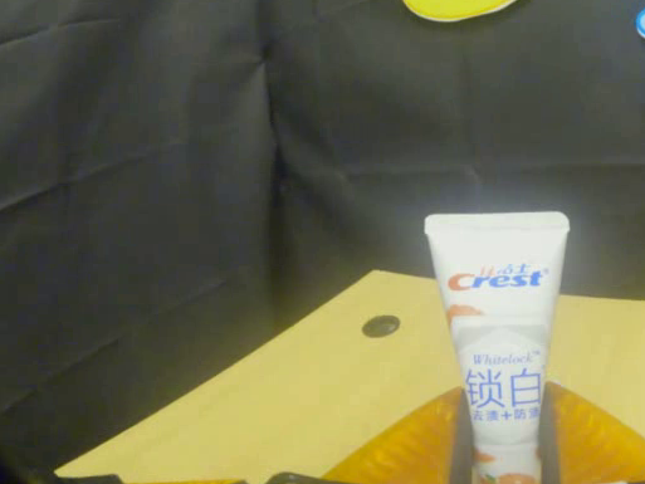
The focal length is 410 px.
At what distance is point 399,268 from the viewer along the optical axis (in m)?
0.787

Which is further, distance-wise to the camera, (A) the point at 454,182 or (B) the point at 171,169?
(B) the point at 171,169

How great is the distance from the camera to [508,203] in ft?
1.831

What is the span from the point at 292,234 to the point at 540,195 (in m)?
0.629

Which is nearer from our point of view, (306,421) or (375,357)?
(306,421)

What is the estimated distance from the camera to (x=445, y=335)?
0.457 meters

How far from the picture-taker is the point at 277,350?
540mm

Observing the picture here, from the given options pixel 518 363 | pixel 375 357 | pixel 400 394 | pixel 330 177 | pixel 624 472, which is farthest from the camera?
pixel 330 177

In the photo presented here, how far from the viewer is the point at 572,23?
37.7cm

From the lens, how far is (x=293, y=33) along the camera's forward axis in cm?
77.6

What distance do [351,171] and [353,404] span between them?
0.522 metres

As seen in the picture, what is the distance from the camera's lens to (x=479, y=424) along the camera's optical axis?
0.359 ft

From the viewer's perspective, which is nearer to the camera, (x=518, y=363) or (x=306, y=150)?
(x=518, y=363)

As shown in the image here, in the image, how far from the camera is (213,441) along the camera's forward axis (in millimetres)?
386

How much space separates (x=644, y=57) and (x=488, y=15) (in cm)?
24.6

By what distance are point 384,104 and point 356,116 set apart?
71mm

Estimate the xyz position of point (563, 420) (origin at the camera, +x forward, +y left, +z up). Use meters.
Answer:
(0.092, -0.062, -0.062)

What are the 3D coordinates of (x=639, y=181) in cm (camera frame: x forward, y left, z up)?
(38.3, -38.8, 8.3)

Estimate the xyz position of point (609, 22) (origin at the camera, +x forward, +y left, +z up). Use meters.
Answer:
(0.336, -0.325, 0.318)

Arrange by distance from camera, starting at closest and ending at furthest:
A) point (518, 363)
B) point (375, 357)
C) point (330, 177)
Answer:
point (518, 363)
point (375, 357)
point (330, 177)

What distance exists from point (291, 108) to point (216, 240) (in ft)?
1.195

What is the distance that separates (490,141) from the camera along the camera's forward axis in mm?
545

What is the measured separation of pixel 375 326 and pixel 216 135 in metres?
0.601
